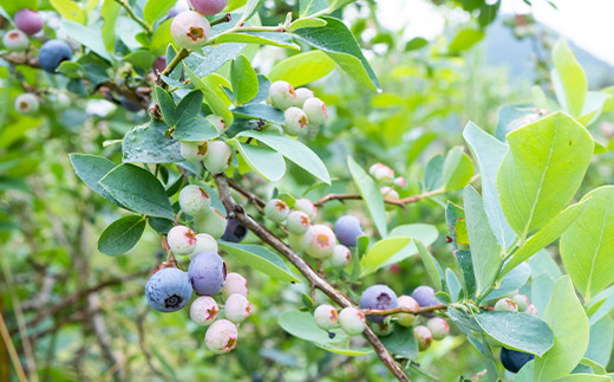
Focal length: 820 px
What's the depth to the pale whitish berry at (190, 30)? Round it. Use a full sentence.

From the viewpoint of this photo, the pale whitish berry at (190, 30) is 10 in away.

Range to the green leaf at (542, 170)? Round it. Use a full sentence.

The z-distance from the camera to the green leaf at (542, 170) is 10 in.

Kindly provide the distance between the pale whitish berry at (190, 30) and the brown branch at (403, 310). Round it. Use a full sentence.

The Euclidean distance from the pale whitish berry at (190, 30) to the brown branch at (403, 310) measures 5 in.

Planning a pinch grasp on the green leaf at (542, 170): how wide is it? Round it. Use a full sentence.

The true width of the green leaf at (542, 170) is 1 in.

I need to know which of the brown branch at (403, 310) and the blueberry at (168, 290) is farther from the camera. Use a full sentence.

Comparing the blueberry at (168, 290) and the brown branch at (403, 310), the more distant object is the brown branch.

